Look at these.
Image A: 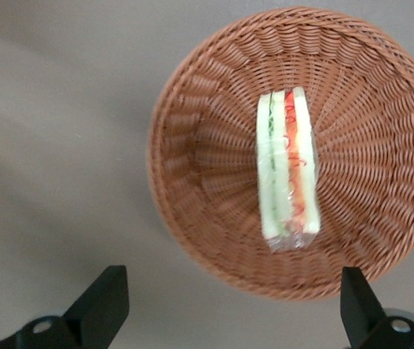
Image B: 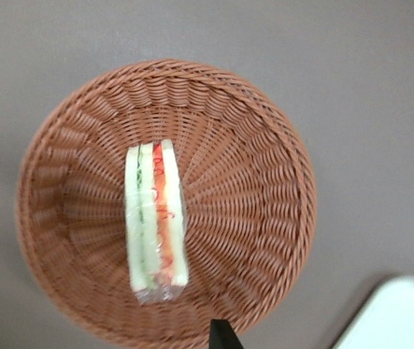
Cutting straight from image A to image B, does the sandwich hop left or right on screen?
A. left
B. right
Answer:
A
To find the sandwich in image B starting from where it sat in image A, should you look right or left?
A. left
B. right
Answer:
A
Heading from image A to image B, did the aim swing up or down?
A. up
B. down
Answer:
A
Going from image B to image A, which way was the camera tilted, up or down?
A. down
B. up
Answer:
A
